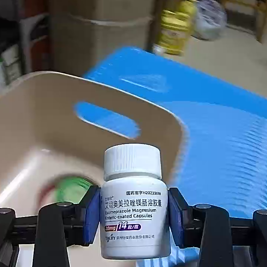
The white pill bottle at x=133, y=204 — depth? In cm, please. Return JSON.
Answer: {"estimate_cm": 12.2}
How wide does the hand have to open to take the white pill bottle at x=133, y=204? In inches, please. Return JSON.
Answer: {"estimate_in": 1.2}
